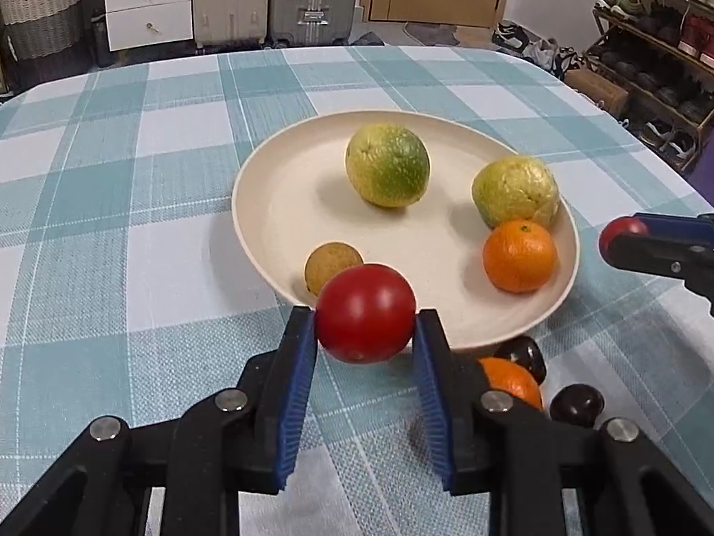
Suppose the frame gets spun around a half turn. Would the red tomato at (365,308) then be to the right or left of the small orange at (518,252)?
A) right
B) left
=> A
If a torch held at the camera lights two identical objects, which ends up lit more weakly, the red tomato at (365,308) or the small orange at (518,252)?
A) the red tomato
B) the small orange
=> B
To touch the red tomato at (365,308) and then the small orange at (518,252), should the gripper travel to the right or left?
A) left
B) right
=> B
